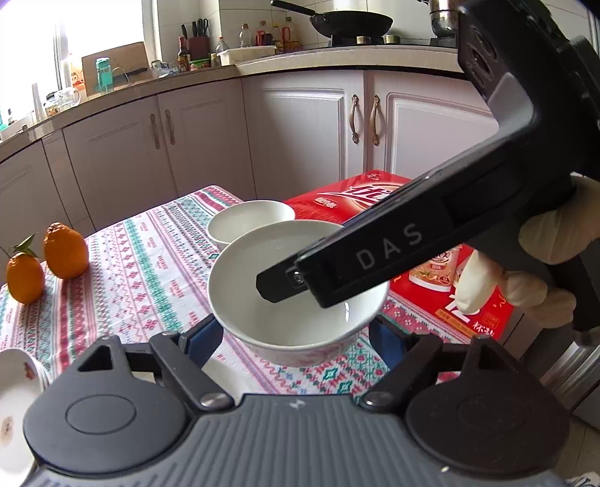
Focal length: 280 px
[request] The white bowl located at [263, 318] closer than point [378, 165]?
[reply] yes
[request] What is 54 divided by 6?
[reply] It's 9.
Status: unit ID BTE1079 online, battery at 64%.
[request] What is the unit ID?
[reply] BTE1079
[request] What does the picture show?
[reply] A black gripper holds a white bowl above a table with a patterned cloth, with oranges, another bowl and a red package nearby, in a kitchen with pale cabinets.
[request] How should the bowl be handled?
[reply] Gently, by the rim, keeping it level.
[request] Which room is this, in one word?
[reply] Kitchen
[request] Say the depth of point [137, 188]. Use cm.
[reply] 93.6cm
